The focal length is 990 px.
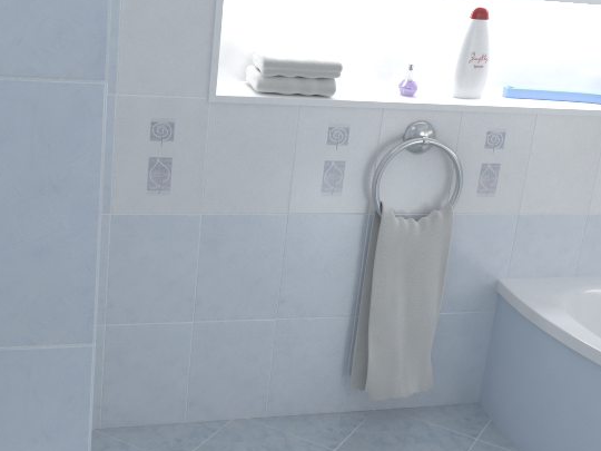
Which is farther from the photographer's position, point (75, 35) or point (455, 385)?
point (455, 385)

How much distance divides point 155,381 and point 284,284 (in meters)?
0.47

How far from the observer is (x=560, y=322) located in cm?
287

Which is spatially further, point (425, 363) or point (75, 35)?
point (425, 363)

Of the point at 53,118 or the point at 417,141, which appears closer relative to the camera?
the point at 53,118

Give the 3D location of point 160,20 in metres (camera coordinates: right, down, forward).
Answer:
(-0.36, -0.53, 2.55)

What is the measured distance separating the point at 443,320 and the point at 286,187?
28.3 inches

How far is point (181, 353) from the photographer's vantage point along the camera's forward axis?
2902 mm

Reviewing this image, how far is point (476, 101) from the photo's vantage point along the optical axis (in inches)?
117

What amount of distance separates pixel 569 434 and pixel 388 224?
2.61 feet

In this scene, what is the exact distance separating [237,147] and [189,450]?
88 cm

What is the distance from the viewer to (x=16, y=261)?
3.83ft

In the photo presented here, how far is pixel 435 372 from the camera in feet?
10.5

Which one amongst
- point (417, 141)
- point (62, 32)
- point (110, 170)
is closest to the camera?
point (62, 32)

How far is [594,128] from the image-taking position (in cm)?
307

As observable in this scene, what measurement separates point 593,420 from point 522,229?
2.11 ft

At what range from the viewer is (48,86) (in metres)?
1.11

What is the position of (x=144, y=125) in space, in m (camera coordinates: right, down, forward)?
(-0.42, -0.27, 2.63)

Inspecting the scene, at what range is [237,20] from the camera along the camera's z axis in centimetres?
281

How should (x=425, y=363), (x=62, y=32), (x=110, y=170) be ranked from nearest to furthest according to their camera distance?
1. (x=62, y=32)
2. (x=110, y=170)
3. (x=425, y=363)

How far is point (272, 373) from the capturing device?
3.02 m

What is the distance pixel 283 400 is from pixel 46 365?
1.89 m

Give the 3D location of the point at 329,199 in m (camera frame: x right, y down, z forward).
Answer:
(0.09, -0.07, 2.87)
